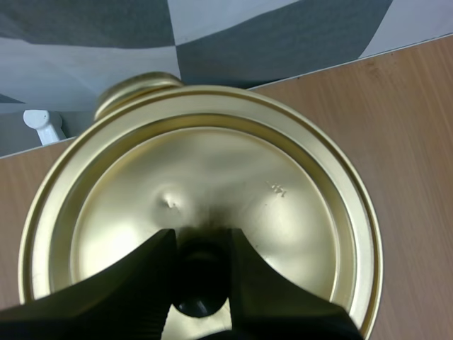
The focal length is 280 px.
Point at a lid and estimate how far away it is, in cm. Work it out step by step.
Location: (202, 159)
Opposite edges: (43, 182), (375, 216)
Apparent span = √((375 - 43)² + (216 - 182)²) = 334 px
Physical span ≈ 16.7 cm
Depth = focal length × physical span / apparent span = 280 × 16.7 / 334 = 14.0 cm
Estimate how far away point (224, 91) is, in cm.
14.2
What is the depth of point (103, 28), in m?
0.13
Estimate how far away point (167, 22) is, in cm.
13.9
